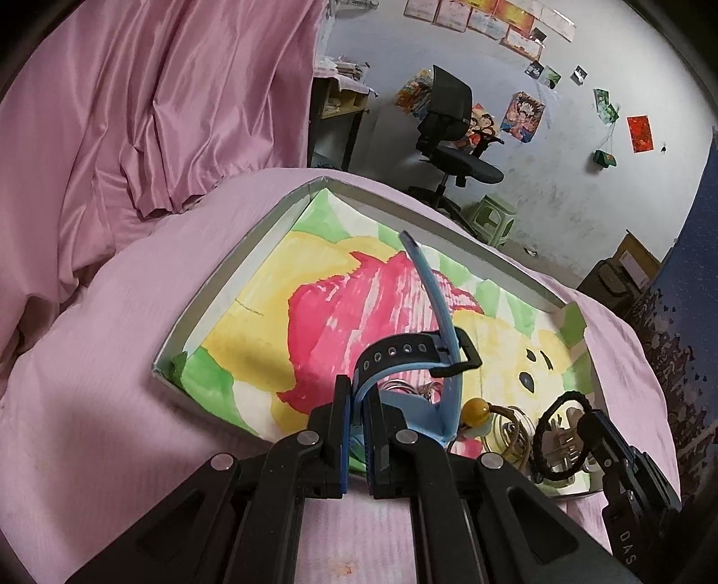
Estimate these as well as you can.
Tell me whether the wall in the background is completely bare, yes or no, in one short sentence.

No, there are papers and pictures stuck to it.

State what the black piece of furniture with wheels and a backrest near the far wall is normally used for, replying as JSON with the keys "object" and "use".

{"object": "office chair", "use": "sitting on, usually at a desk"}

Say the depth of the light blue watch located at column 449, row 348. In inches, please.

4.1 inches

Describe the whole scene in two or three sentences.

A black gripper reaches over a shallow, painted box resting on pink fabric, with a blue and black strap between its fingers. The box also holds some small items, including a dark loop and a round yellow bead. Behind it are a pink curtain, a black office chair, and a pale wall with papers and pictures stuck to it.

Estimate depth: pixel column 370, row 326. In inches, please.

7.6 inches

